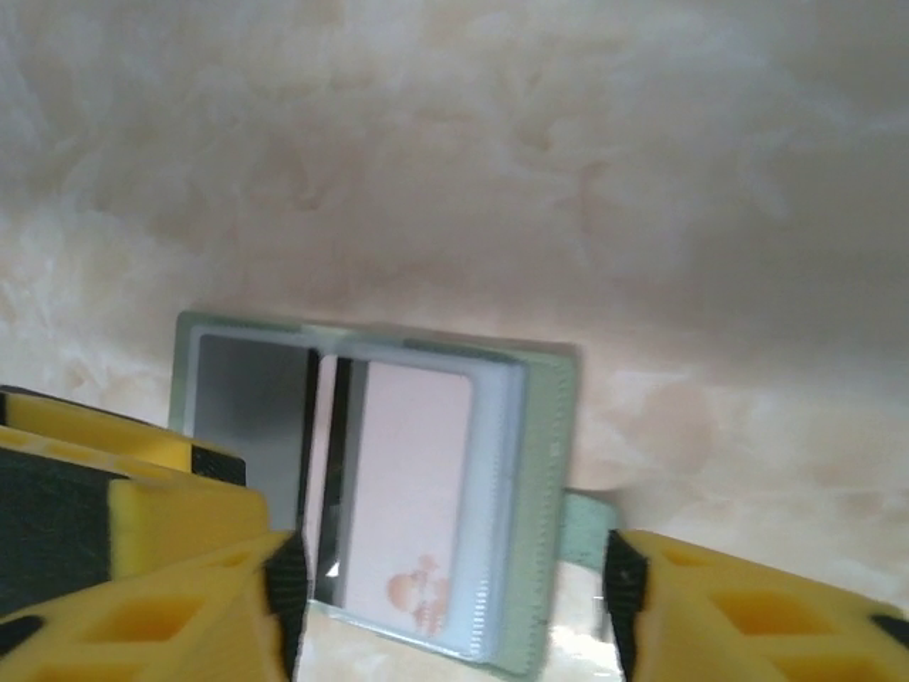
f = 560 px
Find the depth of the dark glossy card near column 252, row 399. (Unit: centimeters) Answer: 20.8
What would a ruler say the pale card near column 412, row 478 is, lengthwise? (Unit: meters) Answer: 0.087
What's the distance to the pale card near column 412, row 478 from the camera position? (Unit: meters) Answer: 0.184
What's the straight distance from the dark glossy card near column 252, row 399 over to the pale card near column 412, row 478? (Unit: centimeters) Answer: 7.0
